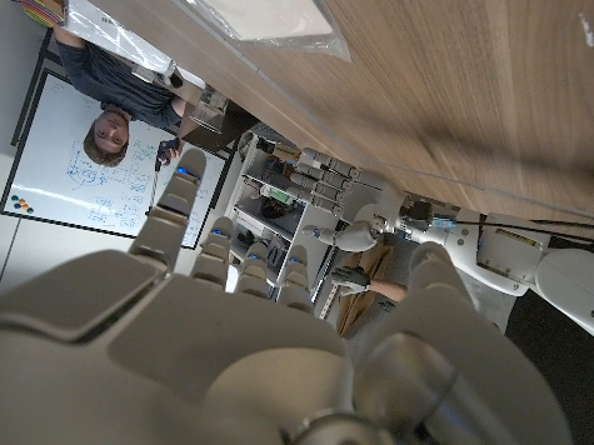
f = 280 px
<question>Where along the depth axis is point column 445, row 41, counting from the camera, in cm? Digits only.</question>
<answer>22.5</answer>
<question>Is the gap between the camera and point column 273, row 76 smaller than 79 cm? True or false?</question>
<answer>true</answer>
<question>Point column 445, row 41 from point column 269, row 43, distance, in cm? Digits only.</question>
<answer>20.7</answer>
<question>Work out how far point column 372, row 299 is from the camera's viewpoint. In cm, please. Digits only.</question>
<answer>198.7</answer>
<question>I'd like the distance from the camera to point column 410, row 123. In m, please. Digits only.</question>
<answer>0.386</answer>
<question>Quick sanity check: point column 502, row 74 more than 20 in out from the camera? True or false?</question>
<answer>false</answer>
